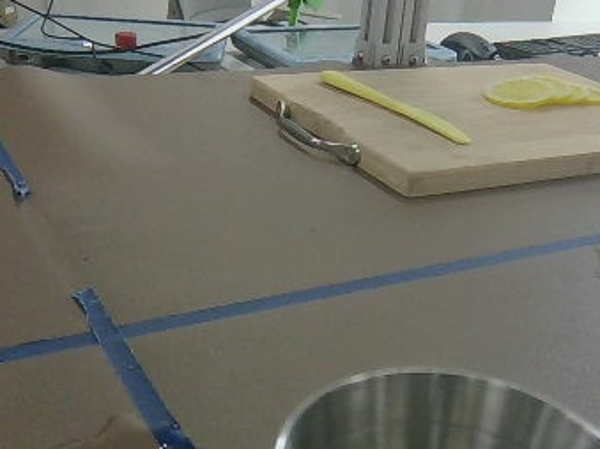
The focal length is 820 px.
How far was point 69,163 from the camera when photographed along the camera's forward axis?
1.713ft

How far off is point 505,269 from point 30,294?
23.6cm

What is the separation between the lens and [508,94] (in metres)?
0.680

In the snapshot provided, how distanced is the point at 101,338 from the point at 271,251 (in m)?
0.114

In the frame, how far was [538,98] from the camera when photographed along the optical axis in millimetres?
669

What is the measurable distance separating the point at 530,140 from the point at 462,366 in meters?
0.290

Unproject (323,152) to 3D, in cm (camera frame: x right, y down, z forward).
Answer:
(1.6, -4.9, 57.5)

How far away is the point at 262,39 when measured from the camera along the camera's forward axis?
1.260m

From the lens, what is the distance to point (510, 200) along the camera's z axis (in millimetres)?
523

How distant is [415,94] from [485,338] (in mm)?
351

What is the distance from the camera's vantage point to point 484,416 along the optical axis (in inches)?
7.54

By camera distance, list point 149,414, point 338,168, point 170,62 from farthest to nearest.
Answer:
point 170,62
point 338,168
point 149,414

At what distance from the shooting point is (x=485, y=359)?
1.136 feet

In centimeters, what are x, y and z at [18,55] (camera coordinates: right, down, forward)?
(-37.1, -22.2, 112.5)

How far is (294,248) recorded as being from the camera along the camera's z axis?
0.434 metres

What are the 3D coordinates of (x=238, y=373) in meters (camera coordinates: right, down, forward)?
(-0.025, 0.059, 0.324)

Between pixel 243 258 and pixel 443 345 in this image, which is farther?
pixel 243 258

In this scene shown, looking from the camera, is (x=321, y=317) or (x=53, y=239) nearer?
(x=321, y=317)

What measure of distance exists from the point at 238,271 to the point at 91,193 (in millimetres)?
123

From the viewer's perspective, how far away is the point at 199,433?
28.9 cm

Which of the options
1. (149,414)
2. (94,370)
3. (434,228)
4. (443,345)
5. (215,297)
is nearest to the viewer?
(149,414)

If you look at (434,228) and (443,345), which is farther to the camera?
(434,228)

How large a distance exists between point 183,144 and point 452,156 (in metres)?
0.183
